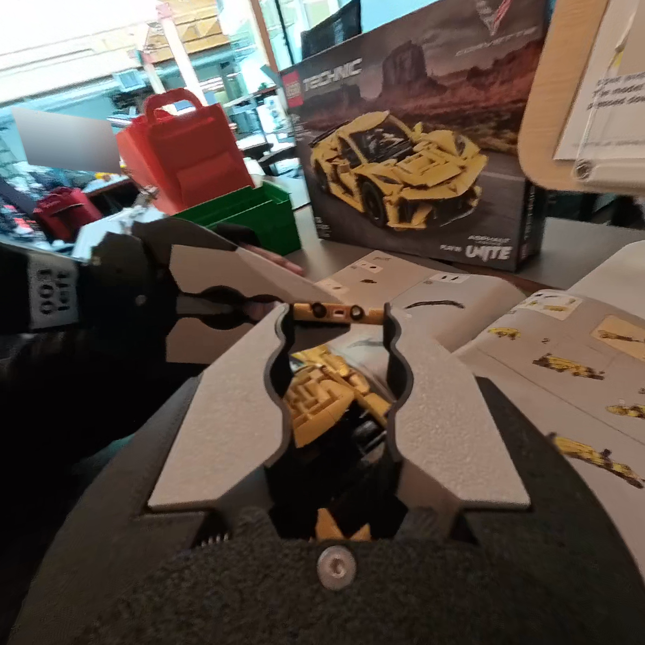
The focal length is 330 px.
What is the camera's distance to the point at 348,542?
5.0 cm

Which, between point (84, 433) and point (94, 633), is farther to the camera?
point (84, 433)

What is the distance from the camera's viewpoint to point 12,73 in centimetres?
459.2

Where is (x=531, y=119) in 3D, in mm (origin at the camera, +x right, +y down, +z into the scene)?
(181, -174, 283)

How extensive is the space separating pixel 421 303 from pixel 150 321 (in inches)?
11.03

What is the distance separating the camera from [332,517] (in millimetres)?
180

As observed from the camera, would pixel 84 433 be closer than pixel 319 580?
No

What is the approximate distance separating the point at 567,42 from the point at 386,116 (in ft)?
0.658

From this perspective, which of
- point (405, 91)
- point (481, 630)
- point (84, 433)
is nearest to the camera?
point (481, 630)

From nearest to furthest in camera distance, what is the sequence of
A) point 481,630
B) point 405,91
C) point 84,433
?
point 481,630, point 84,433, point 405,91

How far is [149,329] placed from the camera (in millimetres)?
187

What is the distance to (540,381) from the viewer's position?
9.65 inches

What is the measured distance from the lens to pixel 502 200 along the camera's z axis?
355 millimetres

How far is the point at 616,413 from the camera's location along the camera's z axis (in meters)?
0.212

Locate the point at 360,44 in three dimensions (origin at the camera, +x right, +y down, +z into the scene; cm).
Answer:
(4.7, -32.2, 40.3)

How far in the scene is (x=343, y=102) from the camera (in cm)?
46.0

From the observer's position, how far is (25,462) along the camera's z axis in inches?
11.71

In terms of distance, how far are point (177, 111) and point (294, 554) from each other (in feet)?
4.241

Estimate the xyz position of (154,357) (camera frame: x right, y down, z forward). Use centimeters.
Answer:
(-9.2, 2.0, 18.6)

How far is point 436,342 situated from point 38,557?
33.5 centimetres

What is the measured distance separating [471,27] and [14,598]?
22.78 inches

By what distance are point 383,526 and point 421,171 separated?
15.63 inches
